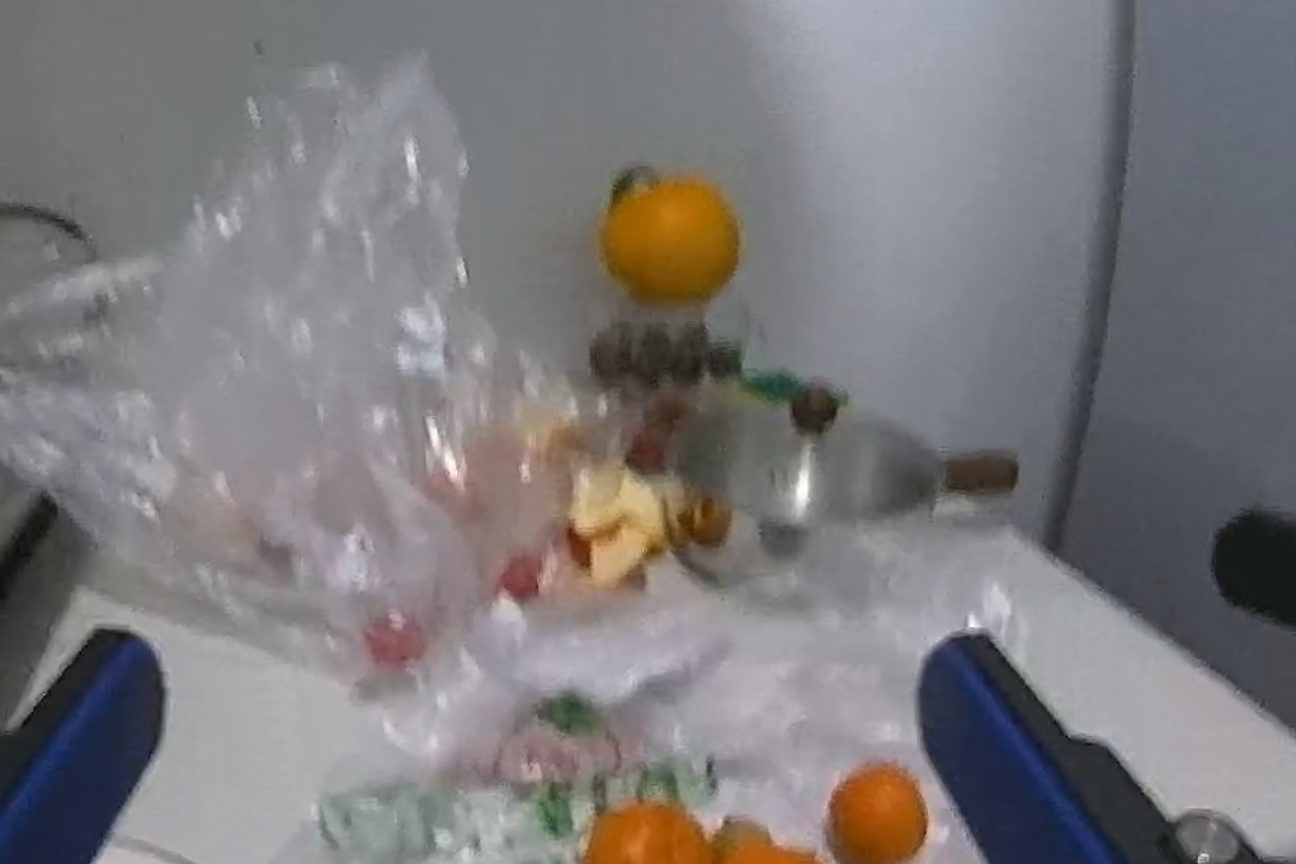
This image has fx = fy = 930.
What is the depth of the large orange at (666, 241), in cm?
63.3
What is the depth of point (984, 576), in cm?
33.2
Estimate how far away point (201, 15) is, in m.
0.602
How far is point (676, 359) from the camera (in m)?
0.646
